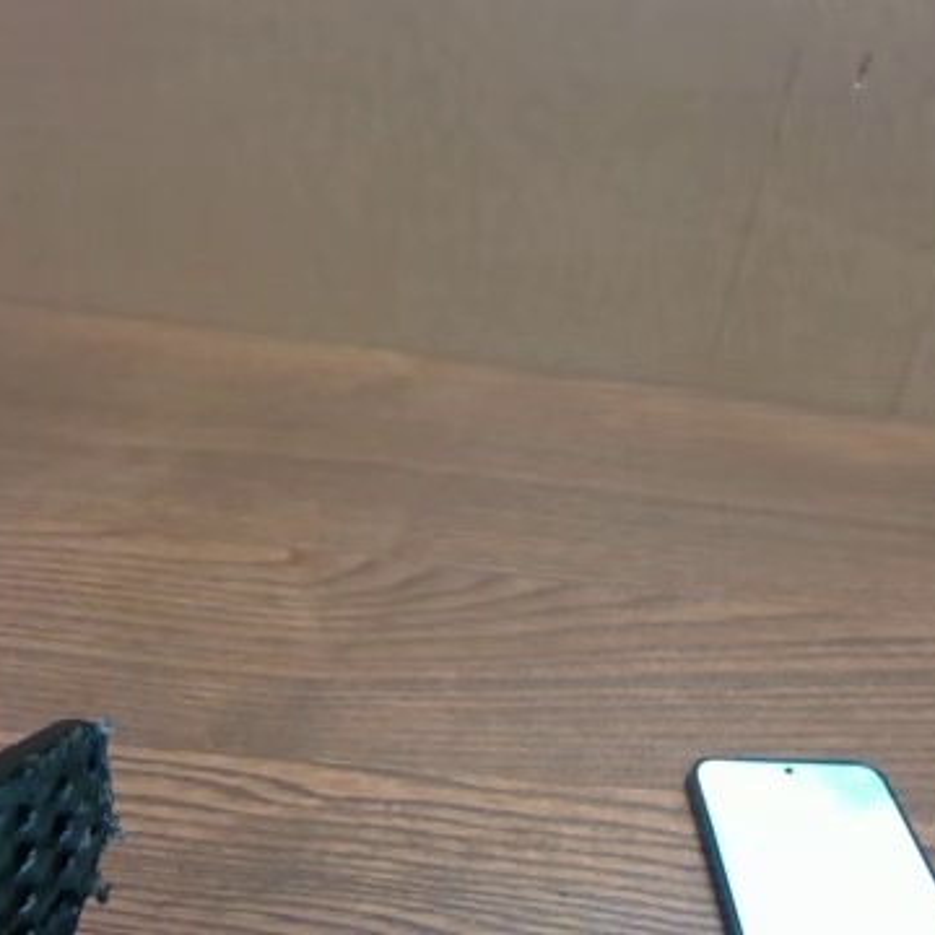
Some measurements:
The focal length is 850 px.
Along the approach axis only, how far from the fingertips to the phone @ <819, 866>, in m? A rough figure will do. 0.12 meters.
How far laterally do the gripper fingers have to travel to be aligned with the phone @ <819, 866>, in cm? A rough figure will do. Right: 10 centimeters.
